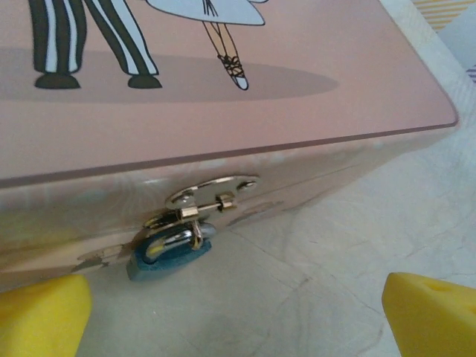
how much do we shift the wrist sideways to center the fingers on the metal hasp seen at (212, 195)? 0.006 m to the left
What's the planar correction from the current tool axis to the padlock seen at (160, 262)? 0.023 m to the left, then 0.011 m up
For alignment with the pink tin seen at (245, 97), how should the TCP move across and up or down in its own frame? 0.002 m to the right, then 0.060 m up
